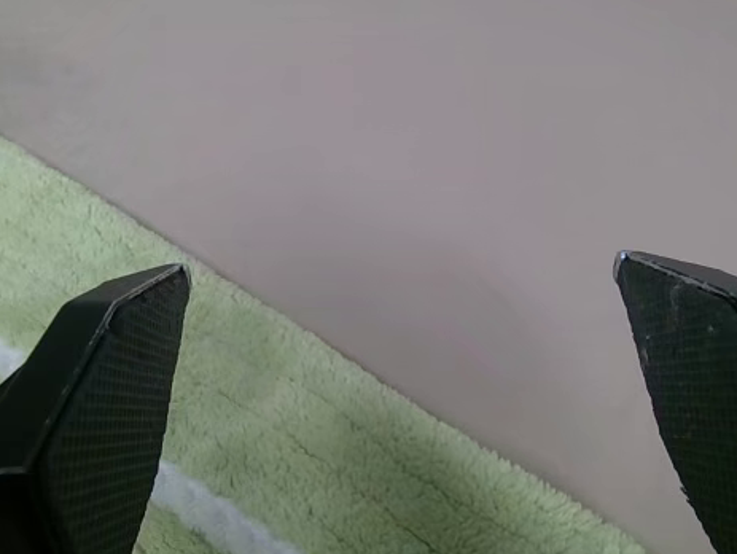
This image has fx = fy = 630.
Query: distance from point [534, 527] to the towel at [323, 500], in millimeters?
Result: approx. 47 mm
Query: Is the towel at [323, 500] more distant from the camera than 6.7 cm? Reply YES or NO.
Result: YES
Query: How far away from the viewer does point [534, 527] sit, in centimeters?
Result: approx. 14.1 cm
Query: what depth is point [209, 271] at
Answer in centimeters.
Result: approx. 20.7 cm
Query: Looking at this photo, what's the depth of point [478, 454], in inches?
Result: approx. 6.0 in
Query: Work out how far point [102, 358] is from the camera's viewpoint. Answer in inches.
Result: approx. 2.7 in
